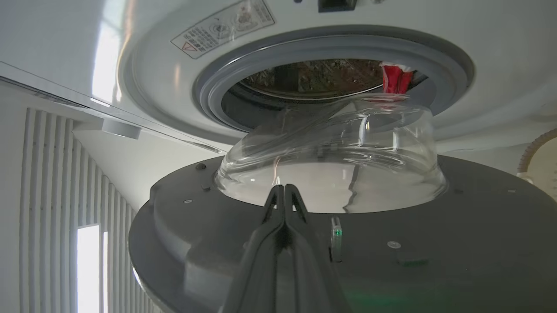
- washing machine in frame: 1
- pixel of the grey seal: <226, 83>
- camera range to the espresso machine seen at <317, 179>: Espresso machine not visible
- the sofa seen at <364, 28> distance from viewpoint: Not in this picture
